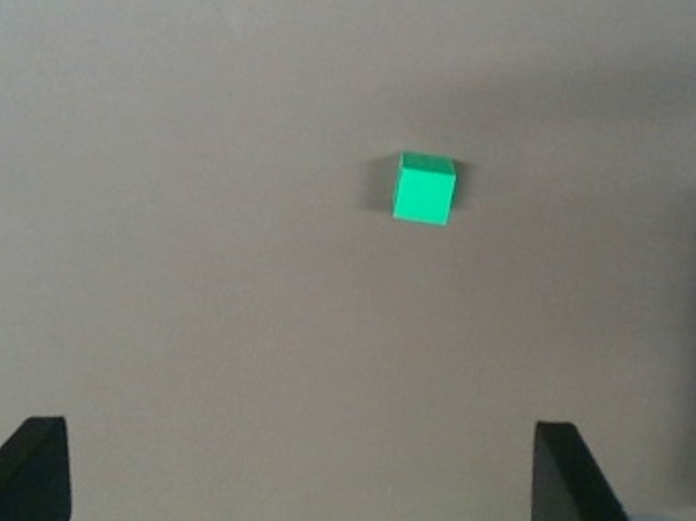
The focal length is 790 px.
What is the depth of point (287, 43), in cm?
50.3
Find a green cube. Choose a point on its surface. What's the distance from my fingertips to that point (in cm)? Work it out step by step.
Where the fingertips would meet: at (302, 471), depth: about 16.4 cm
Green cube: at (424, 180), depth: about 51.2 cm
Forward = object depth - fingertip depth = 51.2 - 16.4 = 34.8 cm
Right of the fingertips: about 5.7 cm
Down from the fingertips: about -5.8 cm
Total distance = sqrt(forward^2 + right^2 + down^2) = sqrt(34.8^2 + 5.7^2 + (-5.8)^2) = 35.7 cm
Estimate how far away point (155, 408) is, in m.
0.598
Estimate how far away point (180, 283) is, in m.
0.561
